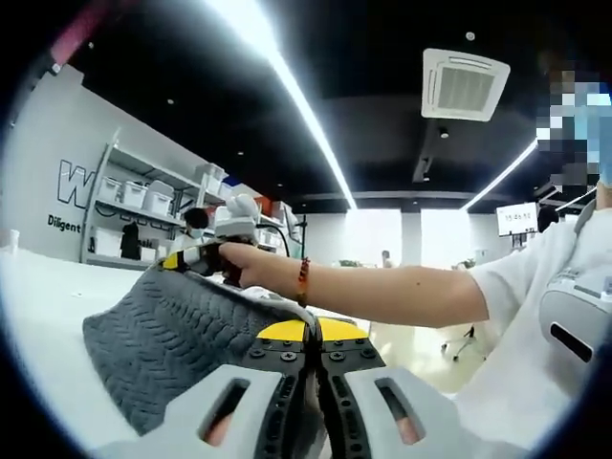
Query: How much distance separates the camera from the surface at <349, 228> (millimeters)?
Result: Estimated at 5600 millimeters.
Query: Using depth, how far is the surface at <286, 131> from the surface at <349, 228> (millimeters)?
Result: My estimate is 3485 millimeters.
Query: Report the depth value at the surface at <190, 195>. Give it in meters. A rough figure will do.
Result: Approximately 2.84 meters.
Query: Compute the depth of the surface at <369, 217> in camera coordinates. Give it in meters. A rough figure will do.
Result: Roughly 5.50 meters.
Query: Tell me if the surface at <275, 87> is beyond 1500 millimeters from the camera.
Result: Yes.
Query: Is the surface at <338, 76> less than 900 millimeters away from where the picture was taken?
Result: No.
